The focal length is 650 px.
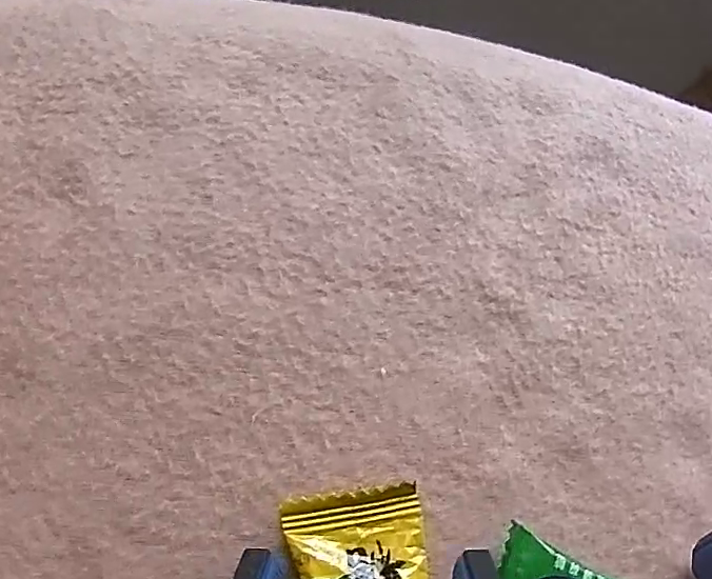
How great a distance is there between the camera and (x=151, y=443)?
0.122 m

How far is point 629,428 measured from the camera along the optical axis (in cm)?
15.3

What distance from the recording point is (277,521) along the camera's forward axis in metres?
0.122

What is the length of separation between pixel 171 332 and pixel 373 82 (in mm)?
95

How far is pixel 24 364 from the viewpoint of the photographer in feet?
0.403

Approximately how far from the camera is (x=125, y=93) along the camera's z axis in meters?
0.159

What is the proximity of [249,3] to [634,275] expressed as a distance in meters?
0.143

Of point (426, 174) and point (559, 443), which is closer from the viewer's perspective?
point (559, 443)

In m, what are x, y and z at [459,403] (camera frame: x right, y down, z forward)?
(0.023, 0.026, 0.143)

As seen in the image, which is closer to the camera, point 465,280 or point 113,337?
point 113,337

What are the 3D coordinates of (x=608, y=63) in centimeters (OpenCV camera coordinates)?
(31.1, -29.5, 74.1)

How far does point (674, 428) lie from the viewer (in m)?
0.157

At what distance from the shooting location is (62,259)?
13.5 cm

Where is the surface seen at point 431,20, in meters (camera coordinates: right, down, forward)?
(0.082, -0.308, 0.688)

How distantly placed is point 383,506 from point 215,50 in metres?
0.131

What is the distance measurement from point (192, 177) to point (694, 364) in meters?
0.146

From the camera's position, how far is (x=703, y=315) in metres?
0.178

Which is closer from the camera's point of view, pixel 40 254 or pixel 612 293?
pixel 40 254

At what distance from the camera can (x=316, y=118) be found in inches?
6.74

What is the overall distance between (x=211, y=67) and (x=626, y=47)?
27.58 inches

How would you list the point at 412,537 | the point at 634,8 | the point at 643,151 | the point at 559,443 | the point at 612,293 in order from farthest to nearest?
1. the point at 634,8
2. the point at 643,151
3. the point at 612,293
4. the point at 559,443
5. the point at 412,537

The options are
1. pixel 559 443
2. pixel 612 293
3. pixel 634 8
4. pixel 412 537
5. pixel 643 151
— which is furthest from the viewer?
pixel 634 8

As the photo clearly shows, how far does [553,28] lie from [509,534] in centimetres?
70.2
